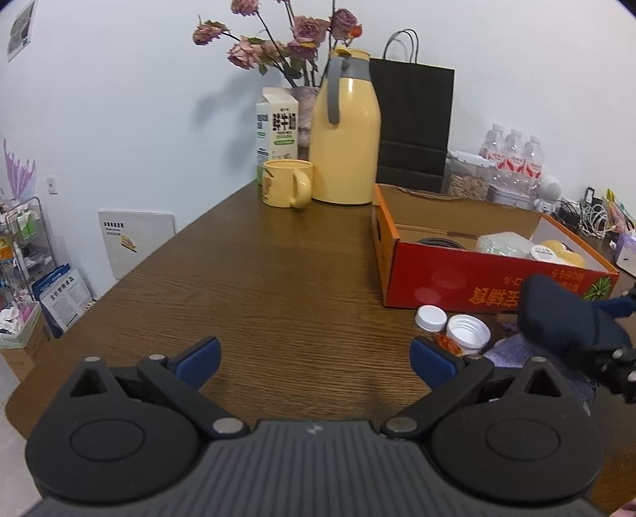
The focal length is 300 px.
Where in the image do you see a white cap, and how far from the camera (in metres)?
(431,317), 0.257 metres

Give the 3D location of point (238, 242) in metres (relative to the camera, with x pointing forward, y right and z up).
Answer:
(0.403, -0.107, 0.032)

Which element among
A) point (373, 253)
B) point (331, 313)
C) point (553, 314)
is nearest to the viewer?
point (553, 314)

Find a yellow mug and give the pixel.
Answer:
[286,183]

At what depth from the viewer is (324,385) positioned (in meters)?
0.20

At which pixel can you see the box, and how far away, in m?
[457,282], 0.260 m

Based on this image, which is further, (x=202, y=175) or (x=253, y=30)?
(x=202, y=175)

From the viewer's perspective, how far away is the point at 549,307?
172mm

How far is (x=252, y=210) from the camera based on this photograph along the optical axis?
519 millimetres

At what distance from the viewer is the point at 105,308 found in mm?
257

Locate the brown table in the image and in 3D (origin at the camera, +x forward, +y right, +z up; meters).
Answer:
(278,278), at (0.326, -0.041, -0.014)

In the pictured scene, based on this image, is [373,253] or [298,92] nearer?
[373,253]

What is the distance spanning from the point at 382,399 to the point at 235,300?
171 millimetres

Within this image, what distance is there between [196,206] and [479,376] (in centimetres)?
98.5

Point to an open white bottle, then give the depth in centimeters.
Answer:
(467, 332), 23.4 centimeters

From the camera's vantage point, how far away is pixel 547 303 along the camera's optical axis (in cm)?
17.6

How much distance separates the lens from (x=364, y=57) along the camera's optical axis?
46.5 centimetres

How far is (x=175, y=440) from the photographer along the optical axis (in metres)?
0.05

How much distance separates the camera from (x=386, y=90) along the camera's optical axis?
23.07 inches

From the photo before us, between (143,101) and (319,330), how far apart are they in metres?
0.99

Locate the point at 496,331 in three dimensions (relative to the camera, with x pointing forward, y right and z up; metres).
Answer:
(0.252, 0.181, -0.066)
